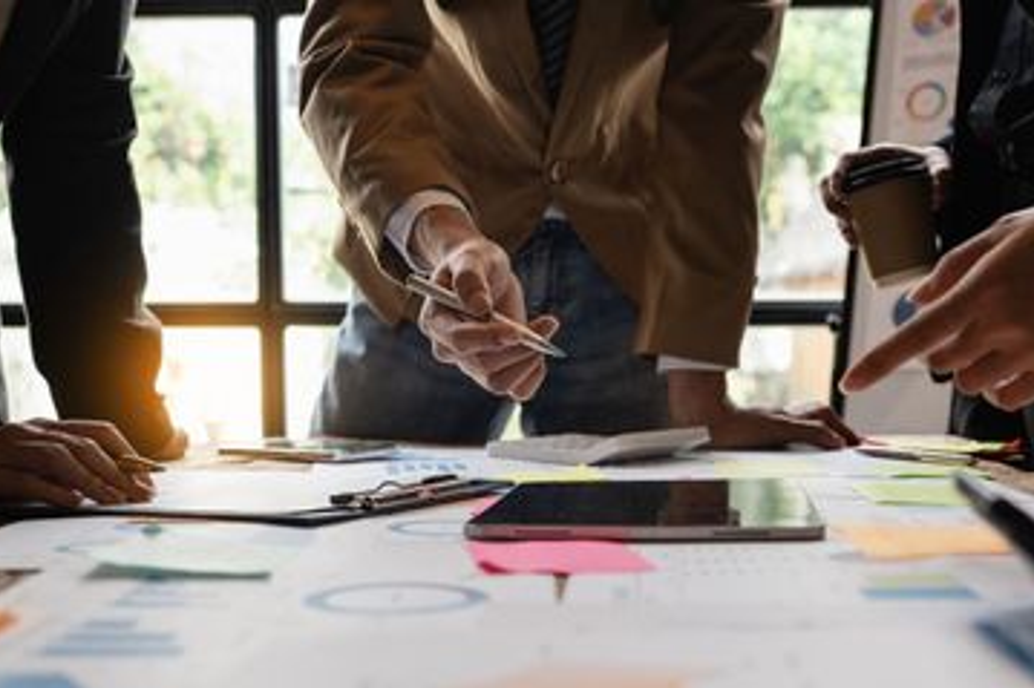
1. Give the depth of the clipboard relative to the camera. Report lengths in cm.
Approximately 77.0 centimetres
2. Give the depth of the black tablet relative to the camera. Report lengths in cm.
Approximately 75.8 centimetres
3. Give the depth of the pink sticky note @ (557, 557) relative to the camera. Report lengths in cm.
Approximately 66.4 centimetres
4. Give the depth of the spot at pixel (974, 355) relative to the camera. Report lengths in cm.
Approximately 76.9 centimetres
5. Give the depth of the spot at pixel (56, 470) relative to the camera. Report lengths in cm.
Approximately 81.5 centimetres
6. Give the depth of the spot at pixel (974, 277) relative to the camera. Report lengths in cm.
Approximately 73.9 centimetres
7. Give me the depth of the spot at pixel (943, 338). Report lengths in cm.
Approximately 75.7 centimetres
8. What's the 3D distance the black tablet @ (655, 510) to the pink sticky note @ (557, 557)? Report lengths in cm.
Approximately 11.1 centimetres
